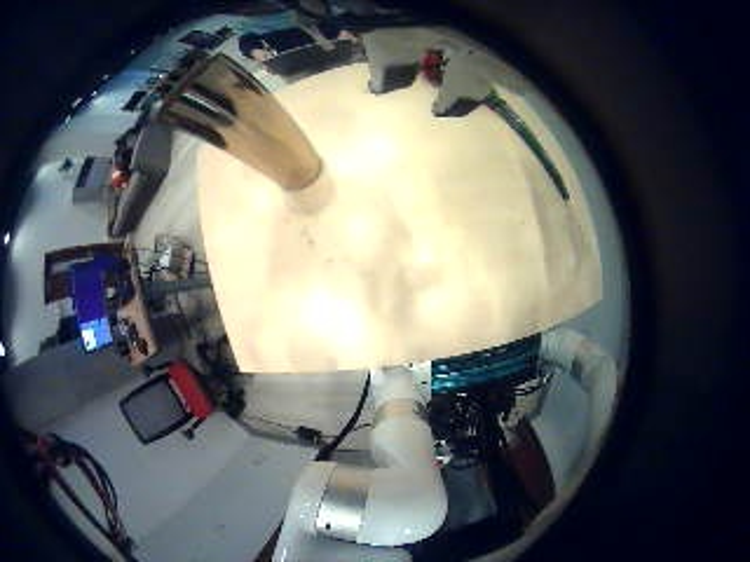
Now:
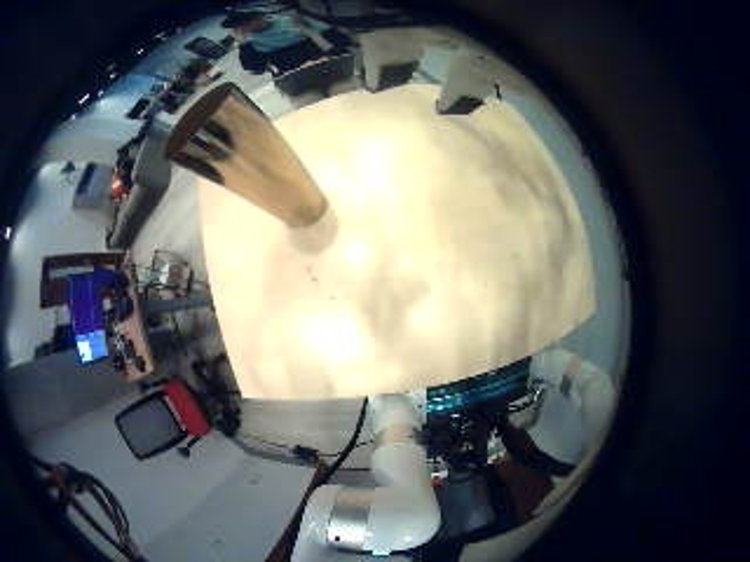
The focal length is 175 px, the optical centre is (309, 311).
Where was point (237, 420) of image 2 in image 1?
[241, 401]
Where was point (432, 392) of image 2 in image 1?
[437, 367]
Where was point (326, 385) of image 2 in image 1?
[326, 356]
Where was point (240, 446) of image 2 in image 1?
[244, 427]
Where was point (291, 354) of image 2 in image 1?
[289, 324]
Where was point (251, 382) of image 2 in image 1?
[249, 355]
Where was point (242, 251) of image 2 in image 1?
[239, 221]
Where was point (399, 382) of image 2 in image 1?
[402, 353]
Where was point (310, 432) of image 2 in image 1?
[313, 412]
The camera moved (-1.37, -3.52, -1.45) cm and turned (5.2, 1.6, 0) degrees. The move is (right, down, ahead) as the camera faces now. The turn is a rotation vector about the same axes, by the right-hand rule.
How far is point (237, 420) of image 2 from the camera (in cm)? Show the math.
Match in image 1: (241, 401)
Lens distortion: too large to triangulate
Estimated depth: about 150.6 cm
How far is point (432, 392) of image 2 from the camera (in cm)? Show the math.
Match in image 1: (437, 367)
Lens distortion: too large to triangulate
Estimated depth: about 34.4 cm
